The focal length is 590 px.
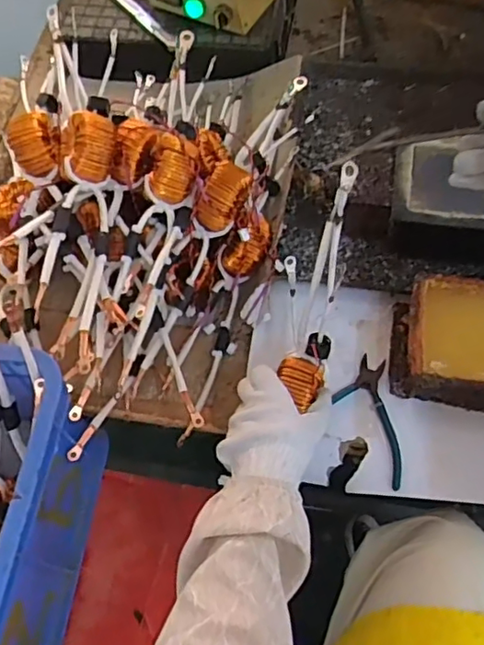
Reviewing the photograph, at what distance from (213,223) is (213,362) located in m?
0.168

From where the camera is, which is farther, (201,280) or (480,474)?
(201,280)

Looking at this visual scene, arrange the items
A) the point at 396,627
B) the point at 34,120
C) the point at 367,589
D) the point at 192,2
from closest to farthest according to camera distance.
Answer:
the point at 396,627, the point at 367,589, the point at 34,120, the point at 192,2

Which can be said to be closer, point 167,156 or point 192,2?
point 167,156

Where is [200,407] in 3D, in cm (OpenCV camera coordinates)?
(-5.0, 10.2, 71.7)

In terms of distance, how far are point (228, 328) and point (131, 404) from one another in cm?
15.2

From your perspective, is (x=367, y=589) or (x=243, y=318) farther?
(x=243, y=318)

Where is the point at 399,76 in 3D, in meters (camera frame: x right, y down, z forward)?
(0.256, -0.398, 0.956)

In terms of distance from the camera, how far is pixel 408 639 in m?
0.566

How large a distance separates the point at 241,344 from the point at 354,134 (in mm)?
387

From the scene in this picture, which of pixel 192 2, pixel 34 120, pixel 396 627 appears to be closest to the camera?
pixel 396 627

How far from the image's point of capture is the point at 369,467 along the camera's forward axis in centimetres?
64.0

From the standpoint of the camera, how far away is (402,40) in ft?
3.294

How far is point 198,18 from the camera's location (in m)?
0.946

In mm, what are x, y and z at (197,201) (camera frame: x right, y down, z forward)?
(-51, -140, 685)

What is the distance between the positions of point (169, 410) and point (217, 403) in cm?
5.9

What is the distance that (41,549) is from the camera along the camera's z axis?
0.611 m

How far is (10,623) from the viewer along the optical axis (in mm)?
559

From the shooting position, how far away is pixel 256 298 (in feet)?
2.379

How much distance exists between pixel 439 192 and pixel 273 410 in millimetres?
368

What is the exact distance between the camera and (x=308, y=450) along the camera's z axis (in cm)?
55.5

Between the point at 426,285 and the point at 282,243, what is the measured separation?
0.207 metres

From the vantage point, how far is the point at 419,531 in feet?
2.048
